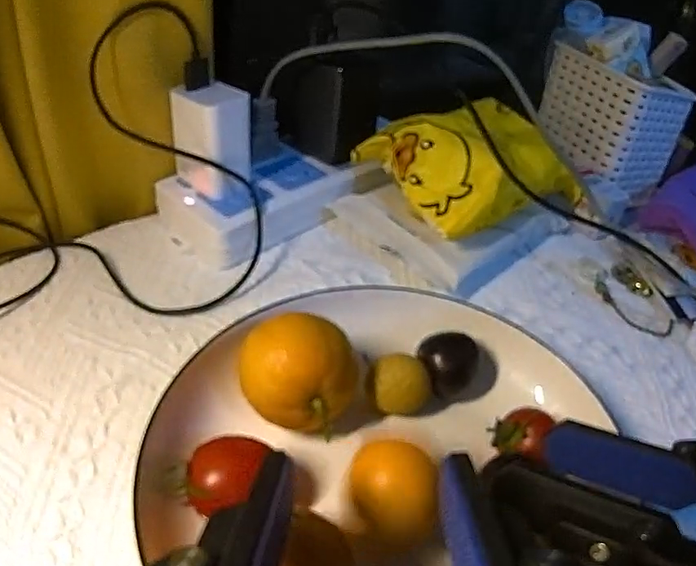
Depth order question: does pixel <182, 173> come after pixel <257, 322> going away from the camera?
Yep
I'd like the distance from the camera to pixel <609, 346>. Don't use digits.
Twenty-five centimetres
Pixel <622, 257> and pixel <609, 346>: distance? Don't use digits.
Nine centimetres
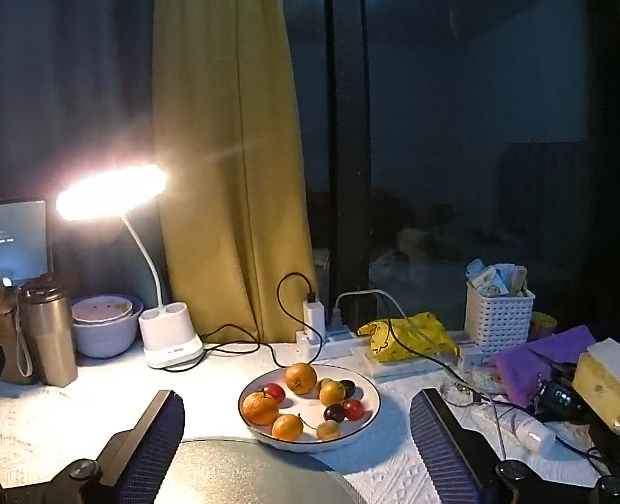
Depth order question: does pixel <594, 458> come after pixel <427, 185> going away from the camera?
Nope
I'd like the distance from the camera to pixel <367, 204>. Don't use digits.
Sixty-eight centimetres
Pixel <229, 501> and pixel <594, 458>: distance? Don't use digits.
Forty-two centimetres
